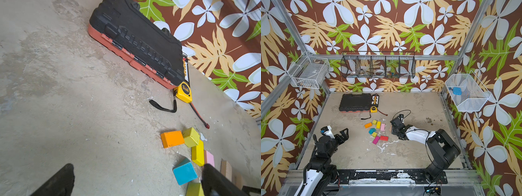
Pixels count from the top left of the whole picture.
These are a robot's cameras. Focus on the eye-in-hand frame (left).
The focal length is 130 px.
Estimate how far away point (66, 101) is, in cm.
20.8
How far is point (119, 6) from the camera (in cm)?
32.2
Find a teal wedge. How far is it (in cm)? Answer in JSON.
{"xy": [185, 172], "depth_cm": 26.0}
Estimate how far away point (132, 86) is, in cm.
30.8
